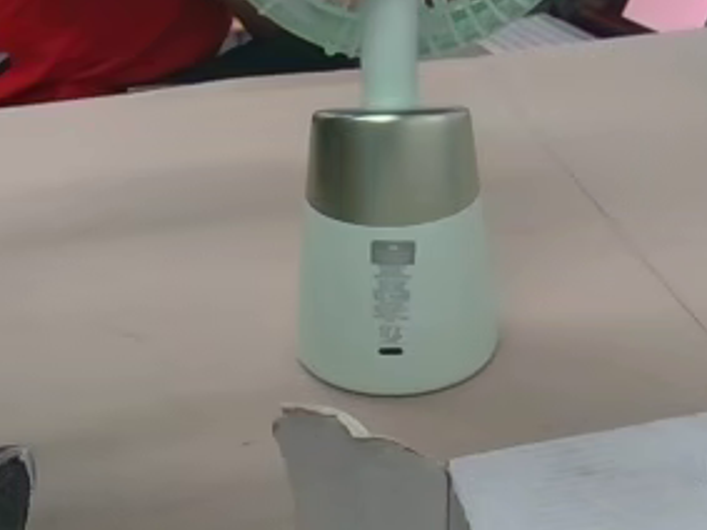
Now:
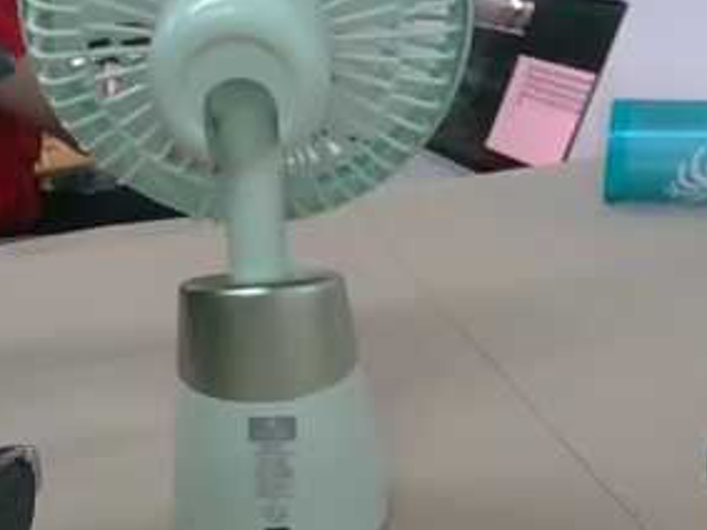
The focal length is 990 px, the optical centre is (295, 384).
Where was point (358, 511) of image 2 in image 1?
[469, 338]
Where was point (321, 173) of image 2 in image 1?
[455, 11]
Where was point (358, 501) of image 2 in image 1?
[469, 329]
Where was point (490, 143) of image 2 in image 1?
[627, 13]
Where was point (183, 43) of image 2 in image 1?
out of view
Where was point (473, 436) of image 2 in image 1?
[585, 282]
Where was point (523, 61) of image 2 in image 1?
out of view
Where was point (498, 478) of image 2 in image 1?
[606, 321]
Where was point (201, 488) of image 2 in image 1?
[322, 308]
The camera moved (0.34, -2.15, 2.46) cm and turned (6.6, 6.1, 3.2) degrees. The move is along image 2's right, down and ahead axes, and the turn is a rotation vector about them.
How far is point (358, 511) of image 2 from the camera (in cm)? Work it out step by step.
Match in image 1: (469, 338)
Lens distortion: small
Corrected for the turn = (469, 338) rotated by (-6.6, -6.1, -3.2) degrees = (362, 445)
Parallax in y = 445 - 511 = -66 px
Pixels from centre = 445 - 384 = 61 px
Depth = (focal length · move down - pixels from centre · move ahead) / parallax = (990 · (-2.15) - 61 · 2.46) / (-66) = (-2128.5 - 150.06) / (-66) = -2278.56 / (-66) = 34.5 cm
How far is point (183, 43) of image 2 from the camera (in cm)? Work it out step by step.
Match in image 1: out of view, so can't triangulate
Depth by eye ≈ 27.0 cm
